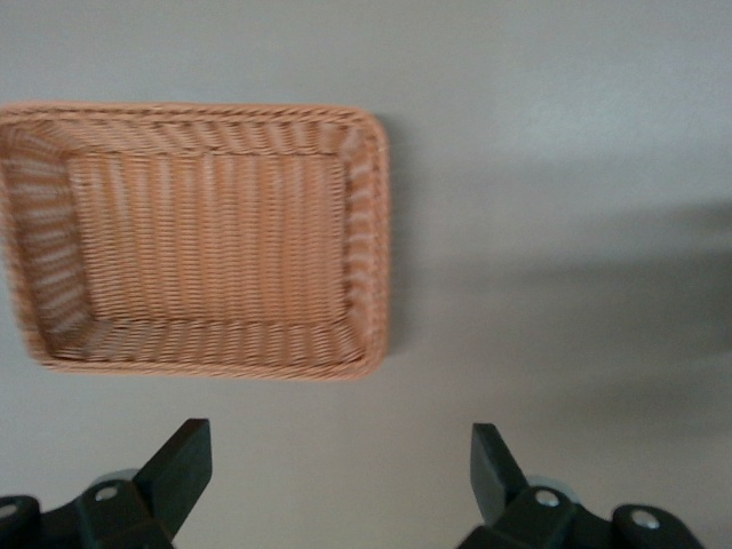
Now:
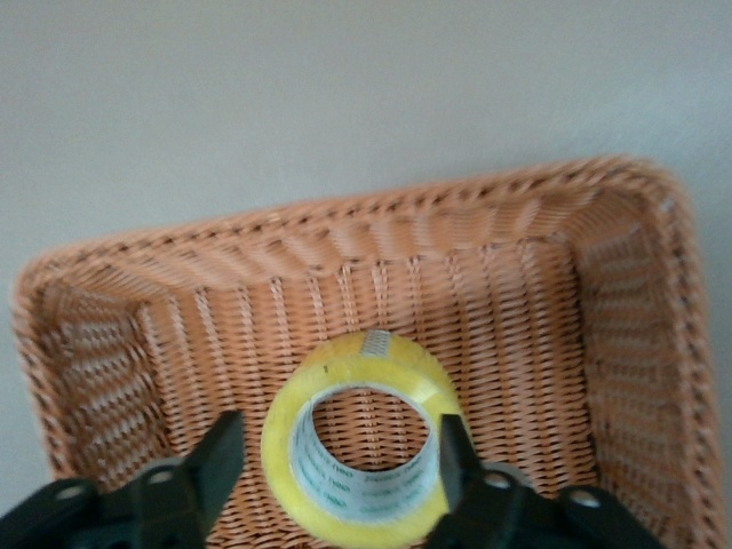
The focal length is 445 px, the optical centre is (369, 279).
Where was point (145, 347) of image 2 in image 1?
[70, 185]
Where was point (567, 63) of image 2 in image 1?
[361, 47]
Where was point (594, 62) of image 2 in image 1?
[376, 49]
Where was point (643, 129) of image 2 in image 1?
[400, 98]
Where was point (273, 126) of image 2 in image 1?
[171, 50]
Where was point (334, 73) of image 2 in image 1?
[214, 23]
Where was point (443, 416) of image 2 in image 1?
on the gripper
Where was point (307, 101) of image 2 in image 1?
[194, 38]
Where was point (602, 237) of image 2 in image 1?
[360, 159]
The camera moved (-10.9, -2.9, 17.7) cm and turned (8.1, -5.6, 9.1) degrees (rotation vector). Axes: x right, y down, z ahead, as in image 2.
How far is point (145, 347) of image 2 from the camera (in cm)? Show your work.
Match in image 1: (70, 185)
Lens distortion: small
Without the rotation = (70, 185) rotated by (-8.1, 5.6, -9.1) degrees = (127, 294)
Disparity in y = 294 - 347 = -53 px
Pixels from centre = 294 - 279 = 15 px
Depth = (focal length * move down - pixels from centre * move ahead) / disparity = (445 * (-2.9) - 15 * 17.7) / (-53) = (-1290.5 - 265.5) / (-53) = -1556 / (-53) = 29.4 cm
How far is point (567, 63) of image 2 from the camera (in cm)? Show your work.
Match in image 1: (361, 47)
Lens distortion: small
Without the rotation = (361, 47) rotated by (-8.1, 5.6, -9.1) degrees = (374, 122)
Disparity in x = 374 - 567 = -193 px
Pixels from centre = 374 - 369 = 5 px
Depth = (focal length * move right - pixels from centre * move ahead) / disparity = (445 * (-10.9) - 5 * 17.7) / (-193) = (-4850.5 - 88.5) / (-193) = -4939 / (-193) = 25.6 cm
